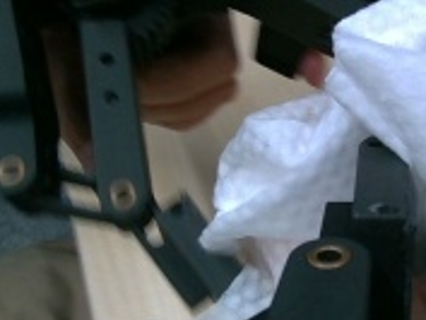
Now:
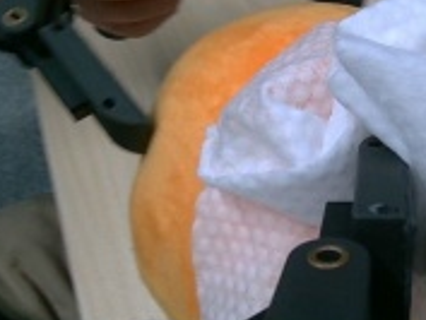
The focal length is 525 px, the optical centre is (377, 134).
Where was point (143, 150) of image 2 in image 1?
moved
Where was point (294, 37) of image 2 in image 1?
hidden
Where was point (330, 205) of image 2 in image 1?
on the gripper
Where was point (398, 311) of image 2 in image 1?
on the gripper
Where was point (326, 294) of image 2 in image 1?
on the gripper
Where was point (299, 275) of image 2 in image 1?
on the gripper
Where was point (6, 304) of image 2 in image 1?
out of view
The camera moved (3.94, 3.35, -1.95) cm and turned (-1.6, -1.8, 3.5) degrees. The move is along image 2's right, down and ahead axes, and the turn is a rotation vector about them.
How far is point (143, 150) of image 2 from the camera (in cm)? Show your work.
Same point in image 1: it moved, so can't triangulate
Estimated depth ≈ 15.2 cm
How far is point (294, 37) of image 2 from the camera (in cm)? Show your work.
Same point in image 1: hidden, so can't triangulate
Estimated depth ≈ 14.8 cm
